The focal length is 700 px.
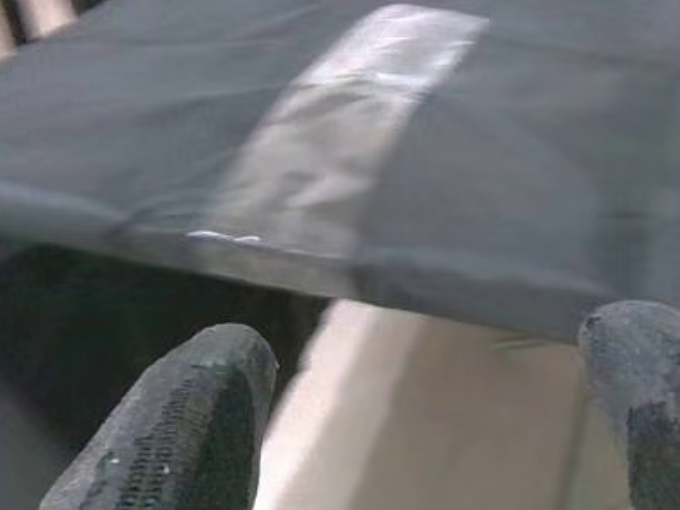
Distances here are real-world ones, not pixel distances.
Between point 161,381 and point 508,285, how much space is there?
0.158m

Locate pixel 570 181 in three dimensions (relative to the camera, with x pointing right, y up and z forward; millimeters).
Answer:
(85, 27, 253)

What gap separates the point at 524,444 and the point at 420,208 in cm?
63.2

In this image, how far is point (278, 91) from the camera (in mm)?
325

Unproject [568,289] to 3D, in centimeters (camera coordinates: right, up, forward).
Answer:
(7.0, -1.0, 21.0)

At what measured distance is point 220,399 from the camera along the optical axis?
3.08 inches

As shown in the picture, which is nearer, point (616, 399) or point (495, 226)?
point (616, 399)

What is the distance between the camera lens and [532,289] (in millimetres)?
215

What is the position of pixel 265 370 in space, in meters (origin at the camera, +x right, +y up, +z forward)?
(-0.010, -0.016, 0.097)

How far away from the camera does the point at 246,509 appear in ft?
0.276

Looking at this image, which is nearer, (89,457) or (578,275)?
(89,457)

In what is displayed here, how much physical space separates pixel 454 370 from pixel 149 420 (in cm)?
83.4

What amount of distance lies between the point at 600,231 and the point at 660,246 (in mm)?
19

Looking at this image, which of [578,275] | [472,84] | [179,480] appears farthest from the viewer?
[472,84]

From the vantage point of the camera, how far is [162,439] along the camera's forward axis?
0.226ft

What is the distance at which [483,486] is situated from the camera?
0.796 meters

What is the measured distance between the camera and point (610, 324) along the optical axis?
8.6 centimetres

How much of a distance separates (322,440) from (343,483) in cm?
5.7

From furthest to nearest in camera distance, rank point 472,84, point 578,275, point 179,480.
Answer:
1. point 472,84
2. point 578,275
3. point 179,480

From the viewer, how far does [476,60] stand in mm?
332

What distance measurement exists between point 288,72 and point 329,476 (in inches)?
23.58

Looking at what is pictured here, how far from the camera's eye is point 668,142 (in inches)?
10.36

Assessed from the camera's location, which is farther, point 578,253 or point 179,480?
point 578,253
